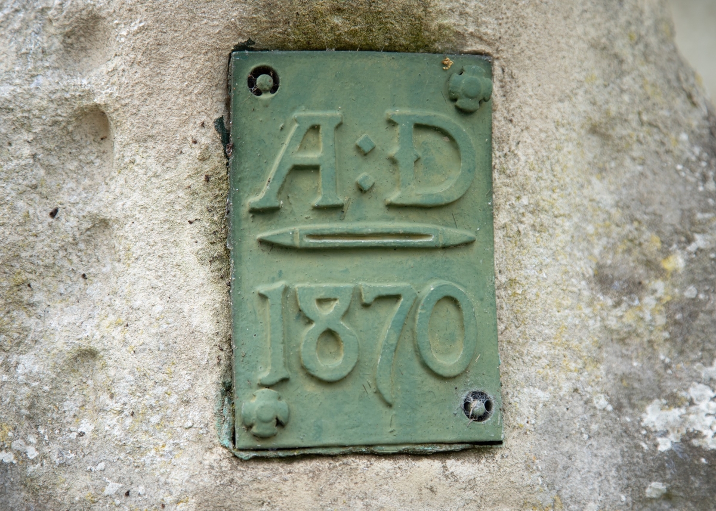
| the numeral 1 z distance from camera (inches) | 15.0 |
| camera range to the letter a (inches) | 15.2 |
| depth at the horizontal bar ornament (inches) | 15.3 |
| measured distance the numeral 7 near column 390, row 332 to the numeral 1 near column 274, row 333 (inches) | 1.7 |
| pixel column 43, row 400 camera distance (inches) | 15.0 |
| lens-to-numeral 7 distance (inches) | 15.1 |
